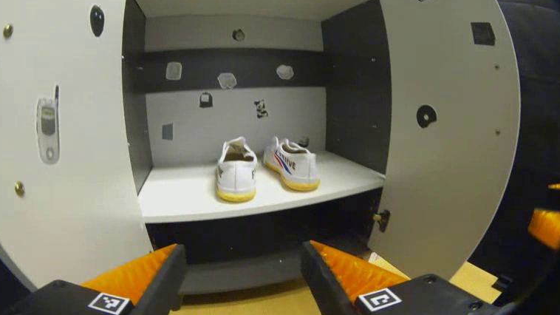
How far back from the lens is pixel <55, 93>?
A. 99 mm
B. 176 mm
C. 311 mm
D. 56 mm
A
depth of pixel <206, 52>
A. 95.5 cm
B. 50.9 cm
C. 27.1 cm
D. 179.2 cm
B
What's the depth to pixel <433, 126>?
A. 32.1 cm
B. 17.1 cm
A
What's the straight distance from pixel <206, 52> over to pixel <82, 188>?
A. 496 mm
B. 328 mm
A
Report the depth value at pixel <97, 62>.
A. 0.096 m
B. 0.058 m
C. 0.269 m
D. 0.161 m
D
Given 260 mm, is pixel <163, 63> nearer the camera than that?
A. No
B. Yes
A
